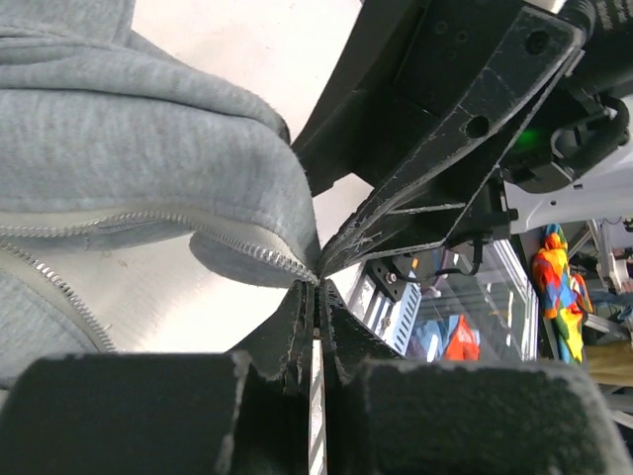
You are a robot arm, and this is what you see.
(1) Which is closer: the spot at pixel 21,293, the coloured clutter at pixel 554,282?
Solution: The spot at pixel 21,293
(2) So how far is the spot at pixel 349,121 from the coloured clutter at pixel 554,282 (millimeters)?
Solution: Around 1066 millimeters
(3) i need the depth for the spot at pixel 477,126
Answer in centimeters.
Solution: Around 14.4 centimeters
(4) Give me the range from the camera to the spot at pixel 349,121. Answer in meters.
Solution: Around 0.171 meters
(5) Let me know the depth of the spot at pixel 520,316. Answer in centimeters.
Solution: Around 83.5 centimeters
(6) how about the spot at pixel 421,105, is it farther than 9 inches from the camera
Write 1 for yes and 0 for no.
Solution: 0
